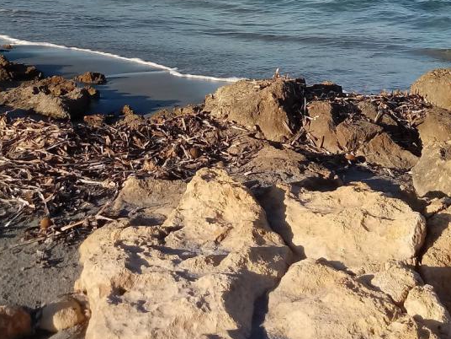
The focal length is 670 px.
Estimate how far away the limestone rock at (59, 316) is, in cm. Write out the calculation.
Edges: (37, 322), (86, 307)
True span ≈ 27.3 cm
Apparent span = sqrt((86 - 37)^2 + (322 - 307)^2) = 51 px
Depth = focal length * true span / apparent span = 670 * 27.3 / 51 = 358.6 cm
